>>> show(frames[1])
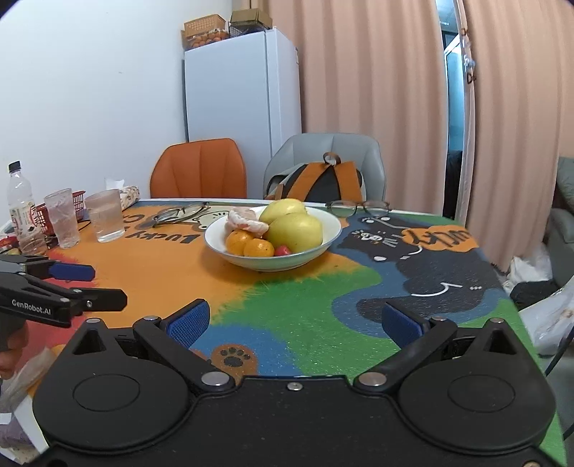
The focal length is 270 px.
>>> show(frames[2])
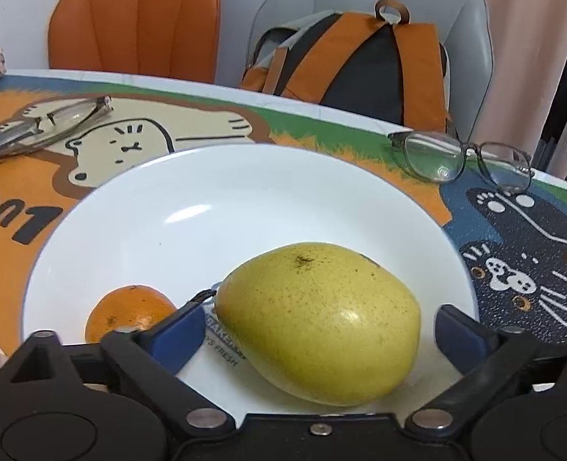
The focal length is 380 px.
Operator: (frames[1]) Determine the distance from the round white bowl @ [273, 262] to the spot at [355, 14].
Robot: 171.0 cm
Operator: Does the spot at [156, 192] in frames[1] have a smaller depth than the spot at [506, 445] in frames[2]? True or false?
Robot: false
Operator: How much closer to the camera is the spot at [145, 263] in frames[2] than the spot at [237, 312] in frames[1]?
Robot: 7.8 cm
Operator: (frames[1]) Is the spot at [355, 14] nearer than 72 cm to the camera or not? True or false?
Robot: false
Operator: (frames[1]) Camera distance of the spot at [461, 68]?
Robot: 113.5 cm
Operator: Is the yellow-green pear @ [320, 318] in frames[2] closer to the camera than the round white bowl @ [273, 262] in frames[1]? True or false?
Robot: true
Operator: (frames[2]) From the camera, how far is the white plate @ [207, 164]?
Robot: 23.1 cm
